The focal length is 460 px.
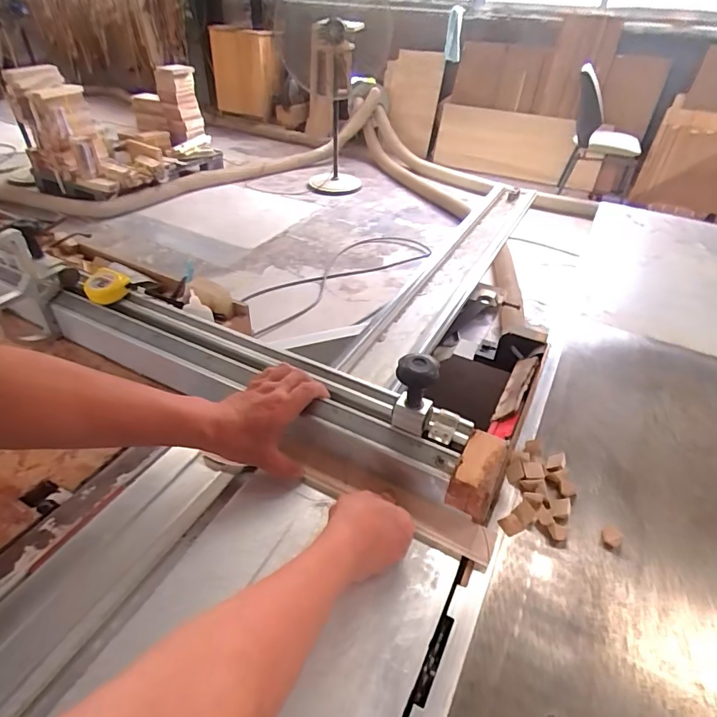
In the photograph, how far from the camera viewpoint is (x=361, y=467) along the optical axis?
56.9 cm

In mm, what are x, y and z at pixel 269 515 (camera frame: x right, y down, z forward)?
(-103, 182, 532)

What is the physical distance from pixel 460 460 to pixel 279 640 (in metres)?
0.280

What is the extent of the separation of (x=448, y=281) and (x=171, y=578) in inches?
37.47

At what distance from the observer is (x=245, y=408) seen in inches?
20.42

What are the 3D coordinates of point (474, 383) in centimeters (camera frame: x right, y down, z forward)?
(24.2, 5.3, 95.2)

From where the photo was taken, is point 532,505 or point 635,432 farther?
point 635,432

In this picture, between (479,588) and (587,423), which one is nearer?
(479,588)

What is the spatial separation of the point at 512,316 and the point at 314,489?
950 millimetres

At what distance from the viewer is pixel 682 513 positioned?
1.832ft

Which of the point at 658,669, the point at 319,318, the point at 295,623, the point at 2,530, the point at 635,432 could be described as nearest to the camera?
the point at 295,623

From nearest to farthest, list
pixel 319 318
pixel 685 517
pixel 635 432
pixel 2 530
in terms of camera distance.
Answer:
pixel 2 530, pixel 685 517, pixel 635 432, pixel 319 318

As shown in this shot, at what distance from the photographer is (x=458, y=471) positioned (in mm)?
502

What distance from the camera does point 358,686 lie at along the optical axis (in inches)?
15.94

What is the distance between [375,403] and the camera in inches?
22.44

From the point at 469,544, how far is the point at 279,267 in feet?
8.071

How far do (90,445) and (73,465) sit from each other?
0.161 m

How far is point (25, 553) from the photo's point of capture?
1.586 ft

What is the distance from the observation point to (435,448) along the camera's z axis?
0.523 m

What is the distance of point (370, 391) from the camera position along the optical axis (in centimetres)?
58.7

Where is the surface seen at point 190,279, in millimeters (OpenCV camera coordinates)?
(-278, -130, 755)

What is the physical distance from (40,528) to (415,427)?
0.432 meters
